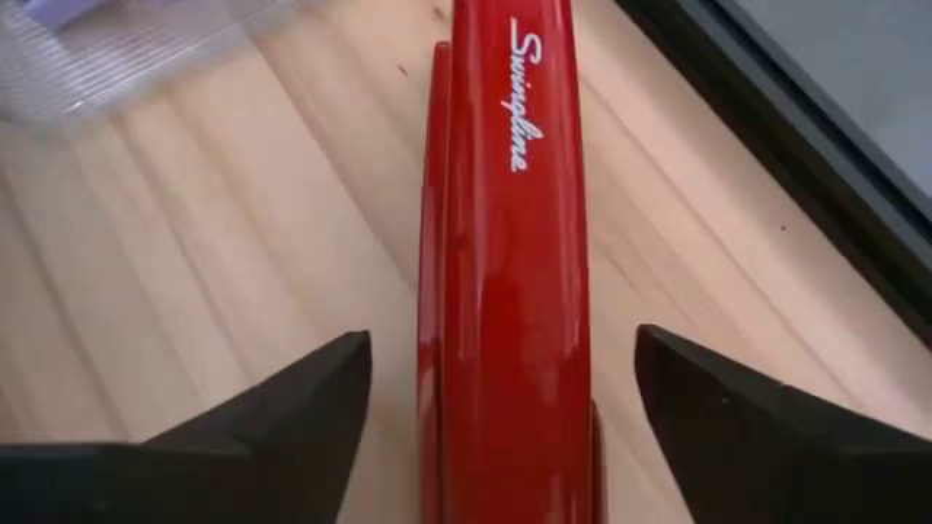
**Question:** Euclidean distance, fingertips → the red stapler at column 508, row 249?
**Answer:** Around 0.029 m.

